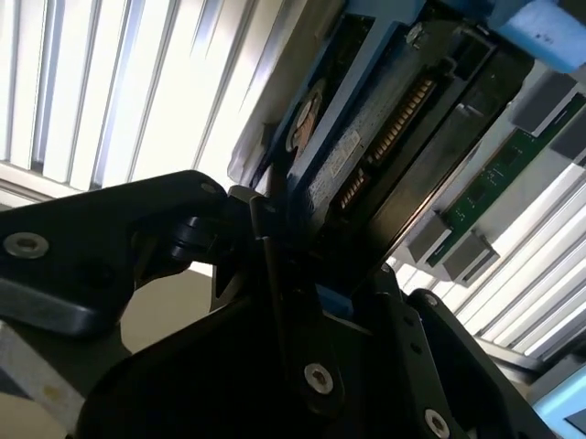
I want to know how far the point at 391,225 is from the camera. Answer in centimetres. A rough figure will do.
It's roughly 10 centimetres from the lens.
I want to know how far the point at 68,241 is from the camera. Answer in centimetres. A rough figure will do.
It's roughly 7 centimetres from the lens.
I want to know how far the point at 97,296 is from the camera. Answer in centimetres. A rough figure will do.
It's roughly 6 centimetres from the lens.
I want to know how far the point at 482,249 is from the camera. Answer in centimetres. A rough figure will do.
It's roughly 26 centimetres from the lens.
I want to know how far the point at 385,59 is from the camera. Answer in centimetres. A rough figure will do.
It's roughly 10 centimetres from the lens.
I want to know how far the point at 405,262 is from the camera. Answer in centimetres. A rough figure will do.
It's roughly 28 centimetres from the lens.
